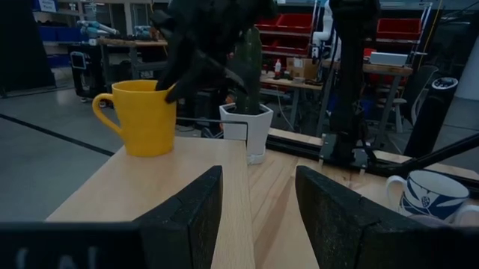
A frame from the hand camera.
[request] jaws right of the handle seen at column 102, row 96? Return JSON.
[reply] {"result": true}
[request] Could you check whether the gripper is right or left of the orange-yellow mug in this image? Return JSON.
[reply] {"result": "right"}
